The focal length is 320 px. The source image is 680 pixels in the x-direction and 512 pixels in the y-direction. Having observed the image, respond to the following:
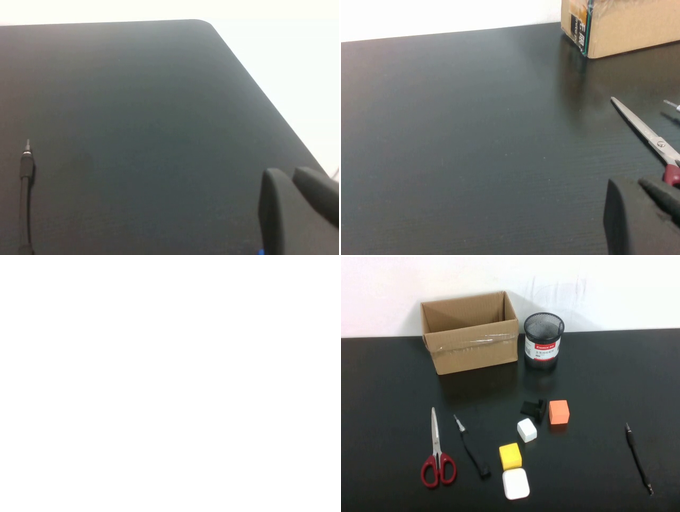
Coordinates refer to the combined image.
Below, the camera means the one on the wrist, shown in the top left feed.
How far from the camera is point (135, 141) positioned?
351 millimetres

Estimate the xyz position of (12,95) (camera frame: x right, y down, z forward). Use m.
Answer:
(-0.183, -0.042, 0.386)

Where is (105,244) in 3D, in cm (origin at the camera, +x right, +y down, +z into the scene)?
(-4.8, 9.2, 26.0)

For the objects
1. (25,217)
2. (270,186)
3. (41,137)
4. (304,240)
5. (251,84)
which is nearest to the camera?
(304,240)

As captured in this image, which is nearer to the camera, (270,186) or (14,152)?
(270,186)

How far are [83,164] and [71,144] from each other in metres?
0.031

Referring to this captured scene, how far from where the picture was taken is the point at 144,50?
1.663 ft

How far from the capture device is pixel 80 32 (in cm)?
53.0

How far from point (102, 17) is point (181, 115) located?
29.8 centimetres

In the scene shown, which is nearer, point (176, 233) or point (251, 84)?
point (176, 233)

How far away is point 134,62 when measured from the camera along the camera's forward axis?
47.5 centimetres

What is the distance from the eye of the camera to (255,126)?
394 millimetres

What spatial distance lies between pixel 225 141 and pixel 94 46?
0.869 ft

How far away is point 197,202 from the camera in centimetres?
30.0

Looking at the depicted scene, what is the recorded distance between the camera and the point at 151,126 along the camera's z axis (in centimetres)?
37.3

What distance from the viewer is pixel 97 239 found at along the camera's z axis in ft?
0.861

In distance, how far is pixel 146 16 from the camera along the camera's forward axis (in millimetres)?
599

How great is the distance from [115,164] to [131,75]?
169 millimetres

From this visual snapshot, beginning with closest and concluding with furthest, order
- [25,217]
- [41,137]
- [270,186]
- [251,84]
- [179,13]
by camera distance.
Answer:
[270,186]
[25,217]
[41,137]
[251,84]
[179,13]

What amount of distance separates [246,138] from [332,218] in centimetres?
30.4

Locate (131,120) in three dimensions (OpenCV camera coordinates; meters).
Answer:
(-0.040, -0.013, 0.377)

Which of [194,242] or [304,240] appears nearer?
[304,240]

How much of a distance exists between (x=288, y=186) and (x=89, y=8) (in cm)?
55.5
